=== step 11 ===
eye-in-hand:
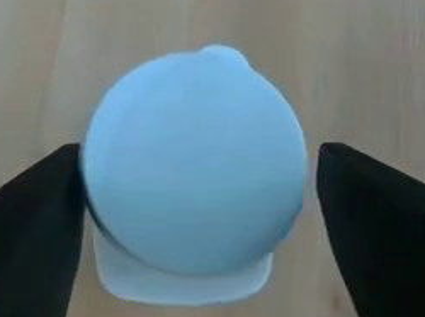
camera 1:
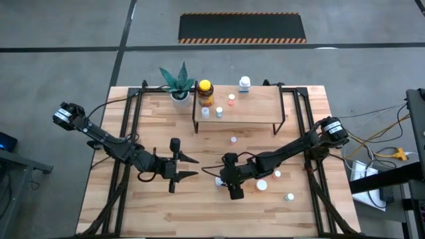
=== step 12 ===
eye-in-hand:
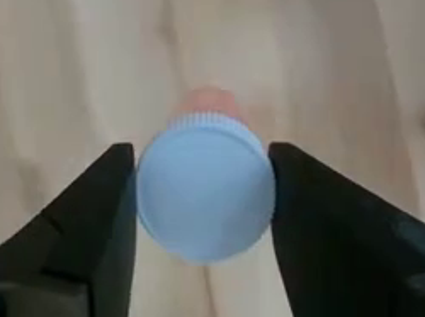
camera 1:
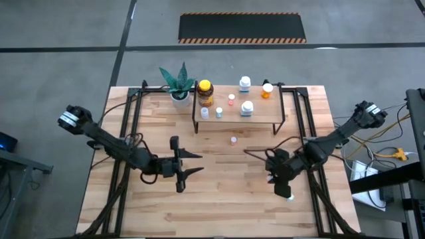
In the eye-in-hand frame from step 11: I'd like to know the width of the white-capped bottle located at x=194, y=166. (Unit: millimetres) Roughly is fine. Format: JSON {"estimate_mm": 38}
